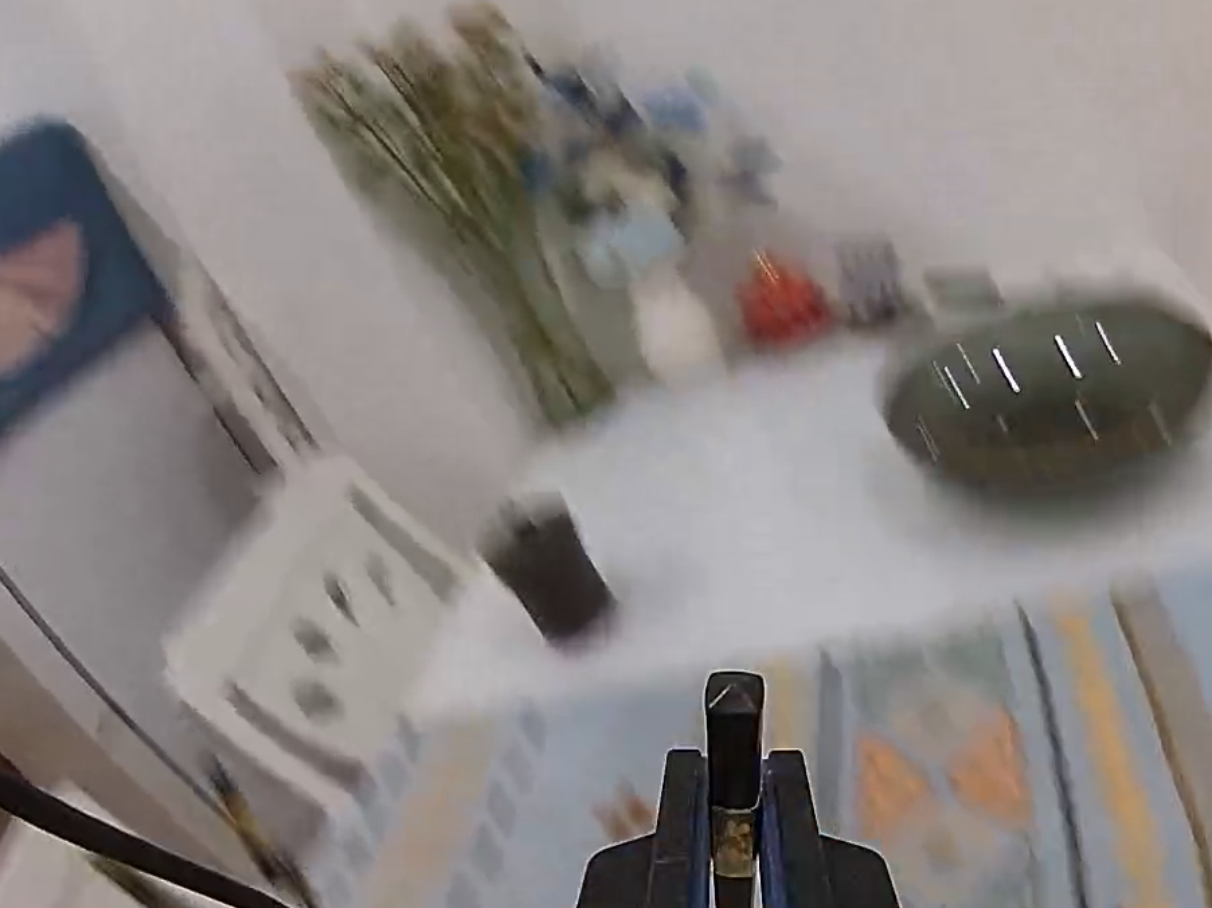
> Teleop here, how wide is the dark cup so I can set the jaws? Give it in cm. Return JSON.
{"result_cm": 6.4}
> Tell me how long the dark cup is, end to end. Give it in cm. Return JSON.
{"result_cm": 11.6}
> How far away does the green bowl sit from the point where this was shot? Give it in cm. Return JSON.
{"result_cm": 60.0}
